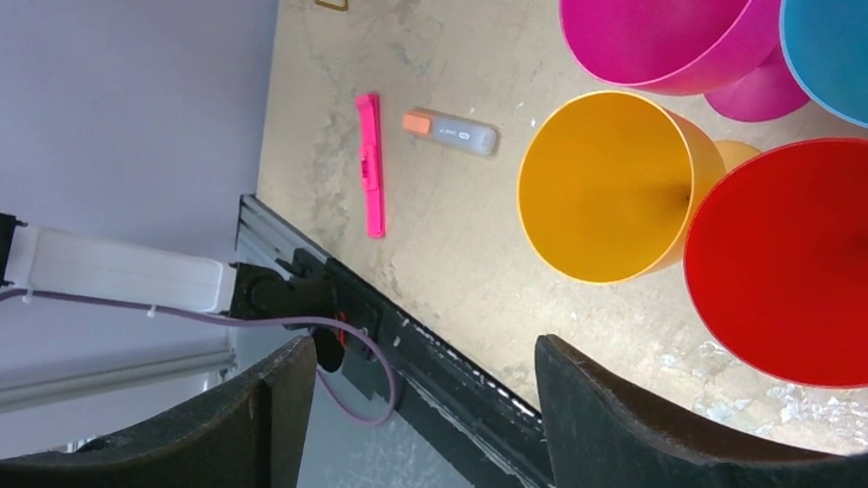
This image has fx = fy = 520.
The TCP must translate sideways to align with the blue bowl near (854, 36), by 6.4 in right.
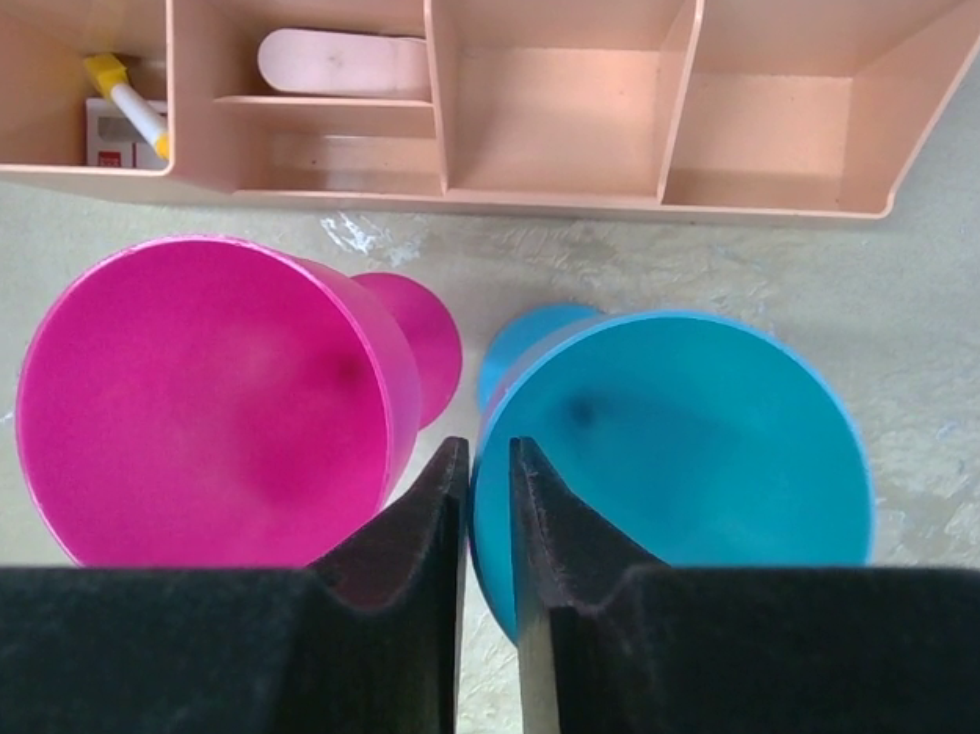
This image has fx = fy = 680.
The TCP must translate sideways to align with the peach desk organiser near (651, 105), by 2.4 in right.
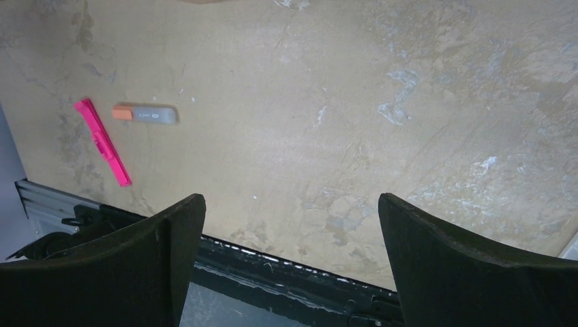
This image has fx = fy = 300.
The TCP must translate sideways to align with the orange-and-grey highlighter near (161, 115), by 7.6 in left.
